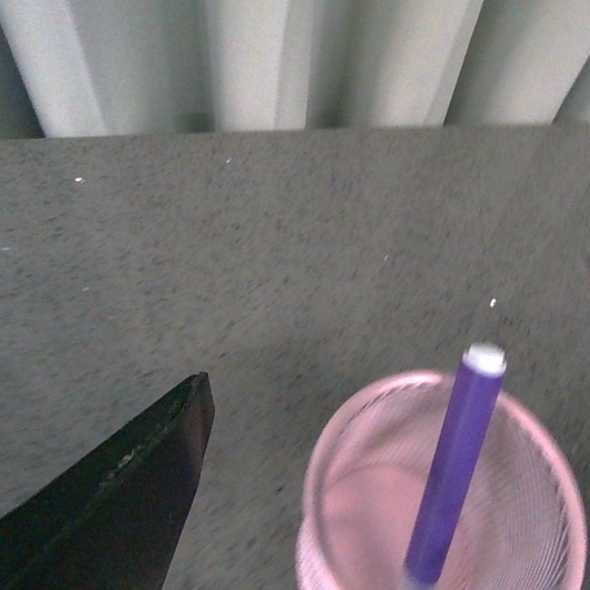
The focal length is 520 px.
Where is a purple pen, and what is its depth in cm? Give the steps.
Position in the image: (478, 382)
Edges: (432, 462), (472, 473)
Size in the image = √((472 - 432)² + (473 - 462)²) = 41 px
True size ≈ 1.3 cm
Depth = focal length × true size / size in the image = 520 × 1.3 / 41 = 16.5 cm
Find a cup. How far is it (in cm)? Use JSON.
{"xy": [362, 513], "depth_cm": 23.9}
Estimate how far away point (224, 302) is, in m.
0.31
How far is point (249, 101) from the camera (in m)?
0.39
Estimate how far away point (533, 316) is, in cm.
35.5
